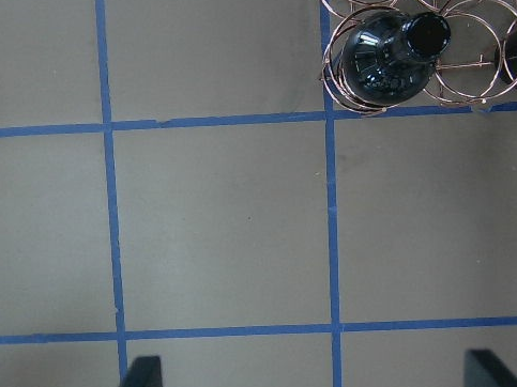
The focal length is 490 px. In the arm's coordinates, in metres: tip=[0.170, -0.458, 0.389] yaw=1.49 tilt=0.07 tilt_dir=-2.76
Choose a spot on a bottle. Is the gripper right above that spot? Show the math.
Bottle: pixel (379, 78)
Going straight down, the gripper lands at: (297, 223)
Offset right in the picture ≈ 0.060 m
Offset up in the picture ≈ 0.127 m
Picture right, in the arm's axes = (cos(yaw), sin(yaw)) = (cos(1.49), sin(1.49)) = (0.081, 0.997)
Picture up, in the arm's axes = (-sin(yaw), cos(yaw)) = (-0.997, 0.081)
Move = offset right × picture right + offset up × picture up = 0.060 × (0.081, 0.997) + 0.127 × (-0.997, 0.081) = (-0.122, 0.070) m
Target = tip + move = (0.170, -0.458) + (-0.122, 0.070) = (0.048, -0.388) m
Distance to move = √((-0.122)² + 0.070²) = 0.141 m
Lined up (within 0.02 m)? 0.141 ≥ 0.02, so no
